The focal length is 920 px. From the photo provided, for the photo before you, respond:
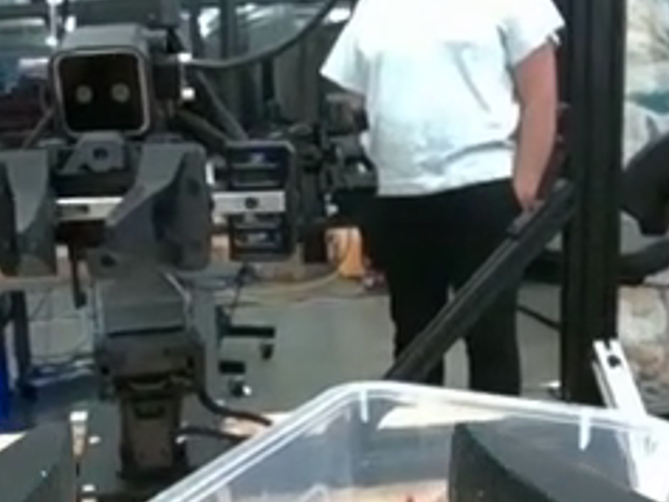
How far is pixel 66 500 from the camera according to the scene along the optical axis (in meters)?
0.094

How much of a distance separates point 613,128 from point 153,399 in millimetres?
431

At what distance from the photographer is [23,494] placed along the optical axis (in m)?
0.079

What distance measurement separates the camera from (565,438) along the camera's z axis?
509 mm

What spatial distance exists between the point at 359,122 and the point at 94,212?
196.5cm

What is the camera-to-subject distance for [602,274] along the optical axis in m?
0.808

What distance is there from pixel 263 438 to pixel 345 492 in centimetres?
8.4

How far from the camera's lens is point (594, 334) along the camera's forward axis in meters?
0.818

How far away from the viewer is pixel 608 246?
80.5 centimetres

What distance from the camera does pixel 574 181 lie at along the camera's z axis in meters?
0.793

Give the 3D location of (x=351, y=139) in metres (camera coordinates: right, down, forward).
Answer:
(0.031, -0.282, 2.394)

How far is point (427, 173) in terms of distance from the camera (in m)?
2.267

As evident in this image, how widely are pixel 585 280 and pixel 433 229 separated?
1513mm

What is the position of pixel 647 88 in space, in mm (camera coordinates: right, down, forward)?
(1191, -625, 3855)

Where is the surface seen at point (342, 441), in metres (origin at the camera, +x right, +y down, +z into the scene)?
(0.003, 0.112, 0.537)

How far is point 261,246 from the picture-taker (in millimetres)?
466

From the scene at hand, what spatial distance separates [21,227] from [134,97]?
83 mm
